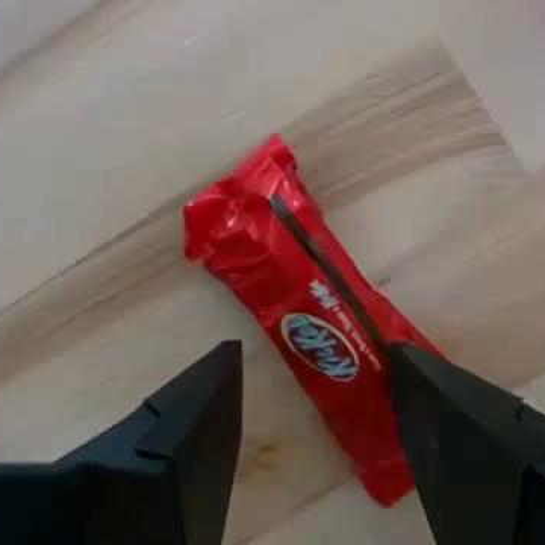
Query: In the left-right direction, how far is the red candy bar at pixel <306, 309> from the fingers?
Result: 0.1 inches left
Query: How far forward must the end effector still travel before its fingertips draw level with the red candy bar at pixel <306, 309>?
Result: 0.3 inches
